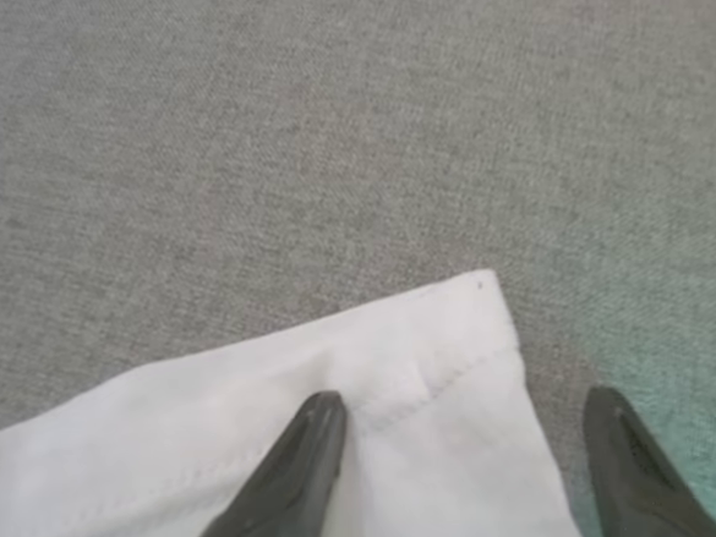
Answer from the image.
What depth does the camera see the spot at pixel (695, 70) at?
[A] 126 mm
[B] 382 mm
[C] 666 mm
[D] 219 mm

[A] 126 mm

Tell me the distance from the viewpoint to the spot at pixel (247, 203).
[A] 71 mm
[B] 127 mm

[B] 127 mm

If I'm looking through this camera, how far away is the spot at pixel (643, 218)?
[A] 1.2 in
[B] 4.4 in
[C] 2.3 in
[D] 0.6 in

[B] 4.4 in

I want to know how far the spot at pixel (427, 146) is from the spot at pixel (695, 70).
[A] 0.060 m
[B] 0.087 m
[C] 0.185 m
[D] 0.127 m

[A] 0.060 m

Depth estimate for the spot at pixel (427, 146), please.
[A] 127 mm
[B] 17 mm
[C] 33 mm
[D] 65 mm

[A] 127 mm

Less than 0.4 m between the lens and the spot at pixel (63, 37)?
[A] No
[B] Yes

[B] Yes

